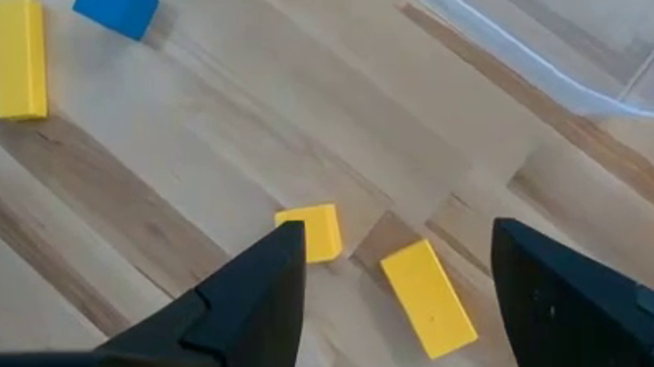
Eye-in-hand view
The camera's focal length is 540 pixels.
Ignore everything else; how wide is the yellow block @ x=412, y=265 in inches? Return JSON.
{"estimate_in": 1.1}
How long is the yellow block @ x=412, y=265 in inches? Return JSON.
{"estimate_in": 2.4}
